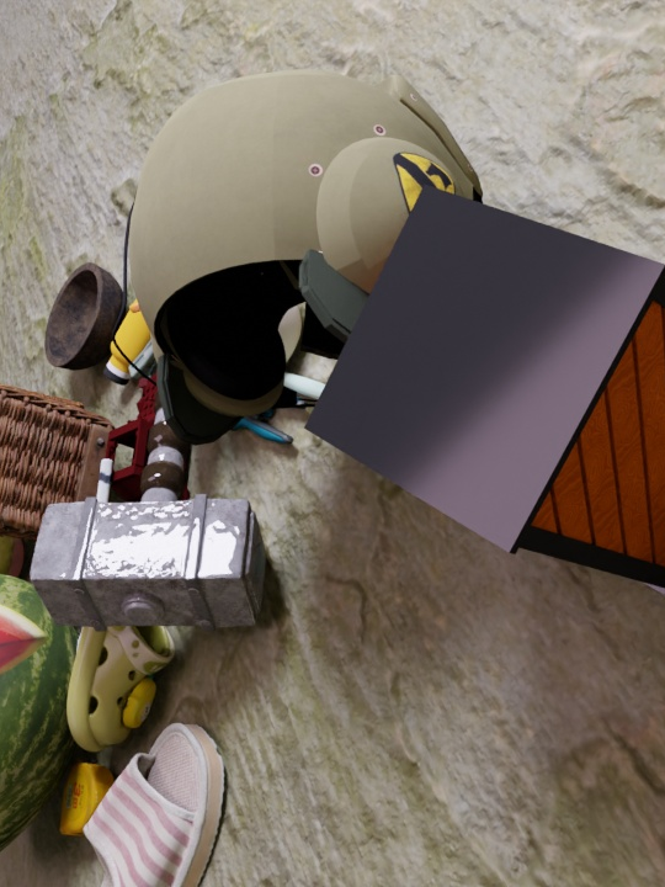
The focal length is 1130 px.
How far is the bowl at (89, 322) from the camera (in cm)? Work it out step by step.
Edge pixels: (98, 265), (65, 369)
Physical span ≈ 12.1 cm
Apparent span = sqrt((98 - 65)^2 + (369 - 265)^2) = 109 px
Distance from the camera = focal length * physical span / apparent span = 1130 * 12.1 / 109 = 125.4 cm
